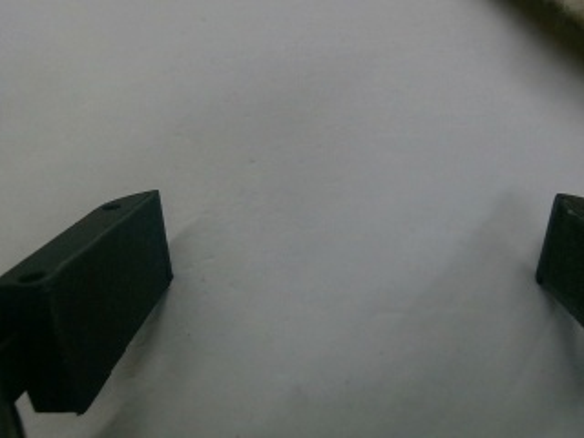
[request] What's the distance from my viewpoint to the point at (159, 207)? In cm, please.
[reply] Looks like 8.8 cm.
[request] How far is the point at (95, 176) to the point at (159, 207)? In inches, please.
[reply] Close to 1.5 in.
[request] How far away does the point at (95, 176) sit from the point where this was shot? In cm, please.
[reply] The depth is 11.4 cm.
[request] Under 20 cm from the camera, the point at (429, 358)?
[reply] yes
